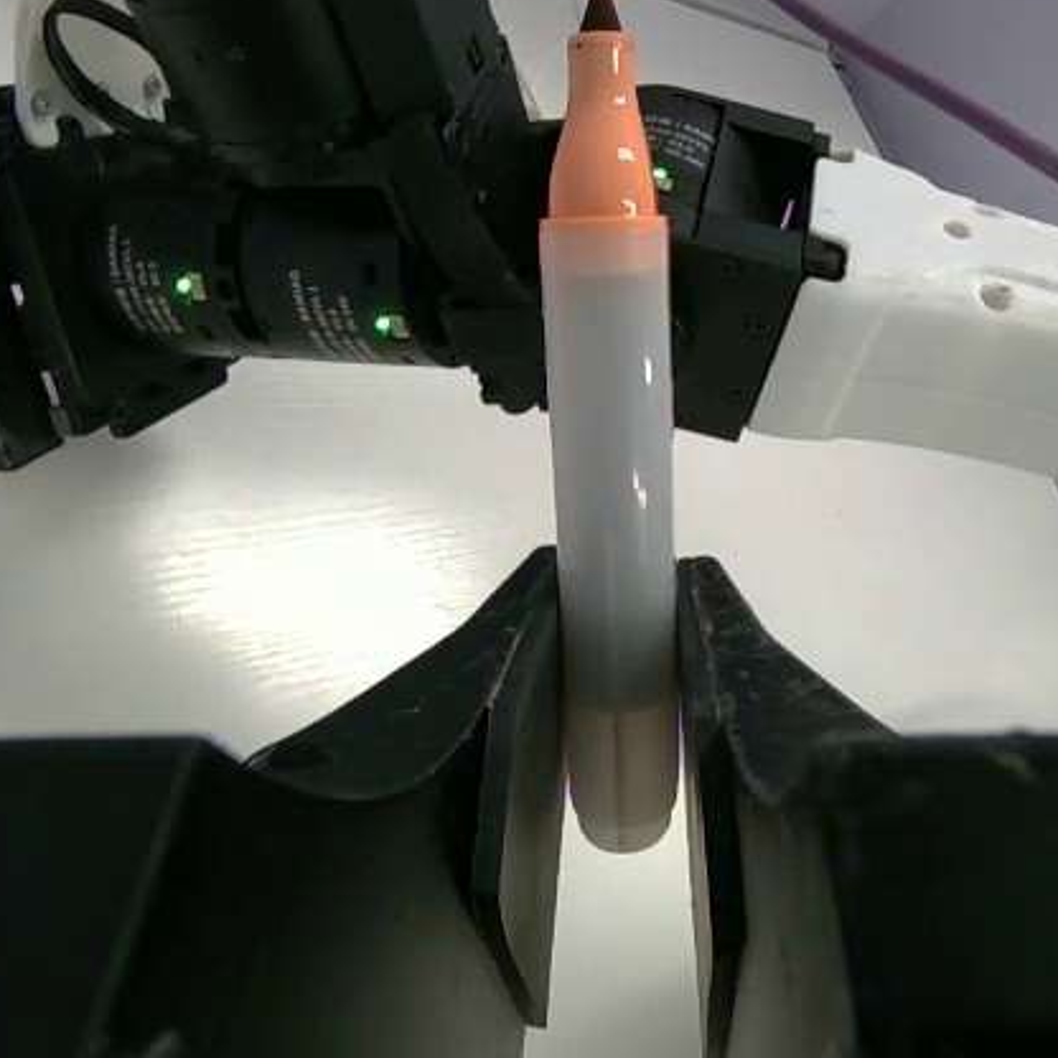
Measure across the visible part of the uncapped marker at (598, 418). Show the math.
Physical size ≈ 1.3 cm
Edges: (552, 421), (672, 415)
Size in the image = √((672 − 552)² + (421 − 415)²) = 120 px
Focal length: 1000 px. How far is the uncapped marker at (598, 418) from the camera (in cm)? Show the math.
Depth = focal length × physical size ÷ size in the image = 1000 × 1.3 ÷ 120 = 10.8 cm
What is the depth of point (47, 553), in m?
0.336
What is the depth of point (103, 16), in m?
0.240
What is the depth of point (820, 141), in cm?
25.3
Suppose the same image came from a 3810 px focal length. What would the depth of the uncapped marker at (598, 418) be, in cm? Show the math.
Depth = focal length × physical size ÷ size in the image = 3810 × 1.3 ÷ 120 = 41.3 cm
